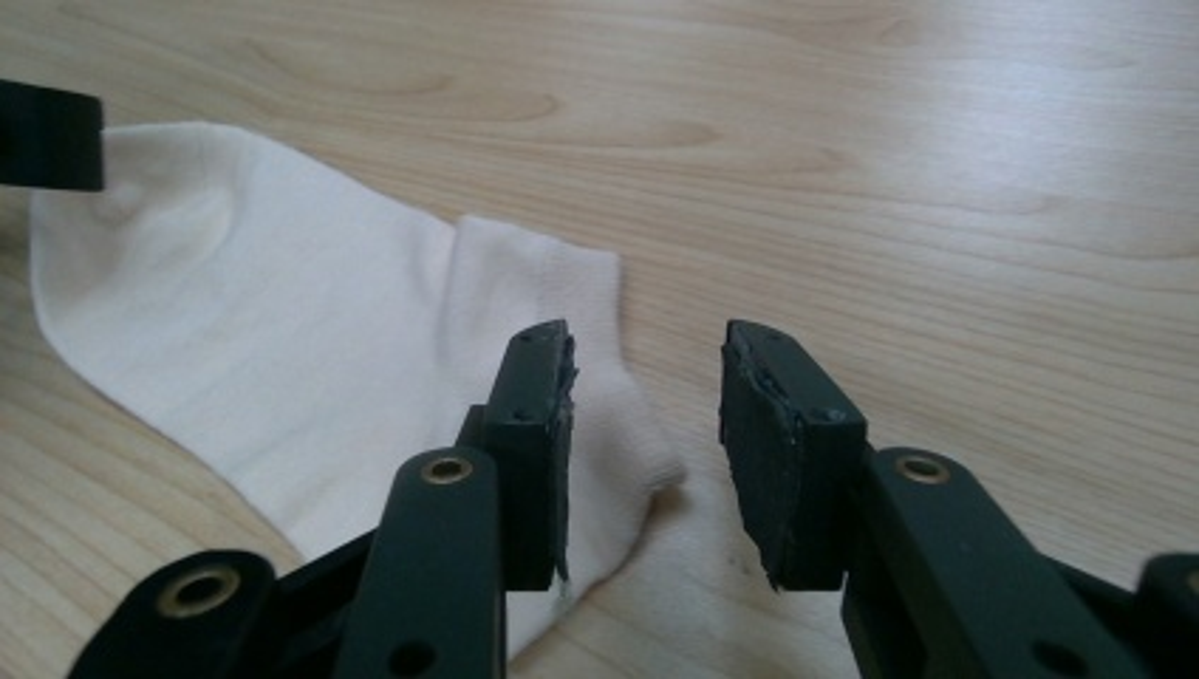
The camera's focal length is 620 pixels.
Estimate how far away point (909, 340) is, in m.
0.130
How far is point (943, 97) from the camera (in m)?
0.167
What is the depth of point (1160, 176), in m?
0.144
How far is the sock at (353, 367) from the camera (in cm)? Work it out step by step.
Real size ~ 8.7 cm
Edges: (277, 530), (426, 216)
Apparent size = sqrt((426 - 277)**2 + (530 - 216)**2) = 348 px
Distance from the camera = focal length * real size / apparent size = 620 * 8.7 / 348 = 15.5 cm
